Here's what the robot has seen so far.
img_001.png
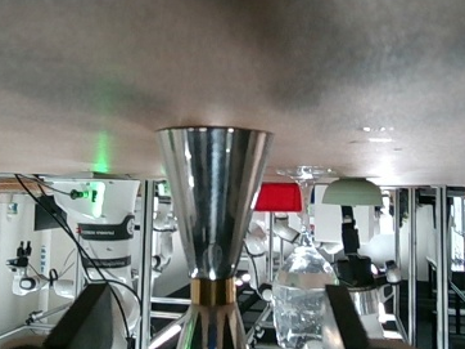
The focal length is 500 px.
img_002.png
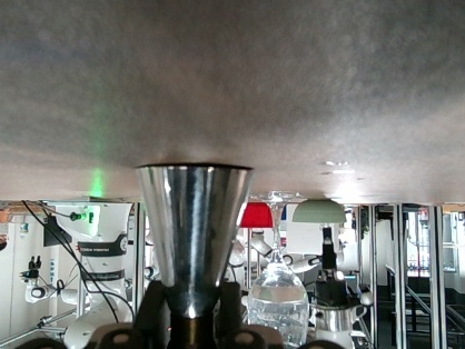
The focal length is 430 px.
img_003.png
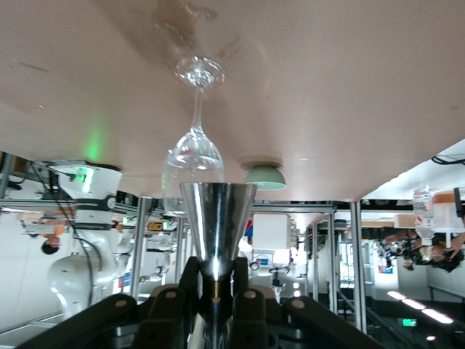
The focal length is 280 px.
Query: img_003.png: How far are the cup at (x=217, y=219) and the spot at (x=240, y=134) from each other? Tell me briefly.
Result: Close to 19.3 inches.
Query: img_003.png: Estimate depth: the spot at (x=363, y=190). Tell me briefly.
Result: Close to 46.8 inches.
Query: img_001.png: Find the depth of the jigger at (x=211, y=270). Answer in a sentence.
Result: I'd estimate 6.5 inches.
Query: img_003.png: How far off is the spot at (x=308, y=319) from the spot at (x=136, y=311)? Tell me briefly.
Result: About 2.6 inches.
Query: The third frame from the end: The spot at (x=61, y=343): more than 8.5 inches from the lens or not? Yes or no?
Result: No.
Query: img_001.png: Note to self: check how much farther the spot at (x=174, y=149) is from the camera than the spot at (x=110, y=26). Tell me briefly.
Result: 4.0 inches.
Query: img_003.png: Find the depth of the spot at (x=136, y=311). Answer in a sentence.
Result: The depth is 4.4 inches.
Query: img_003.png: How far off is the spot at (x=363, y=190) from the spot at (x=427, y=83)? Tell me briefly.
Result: approx 34.1 inches
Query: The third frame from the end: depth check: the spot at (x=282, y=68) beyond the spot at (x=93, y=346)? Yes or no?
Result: No.
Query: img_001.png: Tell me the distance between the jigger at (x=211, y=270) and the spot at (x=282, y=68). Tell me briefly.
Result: roughly 3.8 inches
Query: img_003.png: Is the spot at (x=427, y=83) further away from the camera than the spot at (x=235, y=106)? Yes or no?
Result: No.
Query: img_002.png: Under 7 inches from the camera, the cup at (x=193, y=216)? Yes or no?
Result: Yes.
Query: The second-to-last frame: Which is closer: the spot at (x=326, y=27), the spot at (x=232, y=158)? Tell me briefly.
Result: Closer: the spot at (x=326, y=27)
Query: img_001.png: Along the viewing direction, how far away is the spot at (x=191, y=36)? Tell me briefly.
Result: Looks like 2.6 inches.
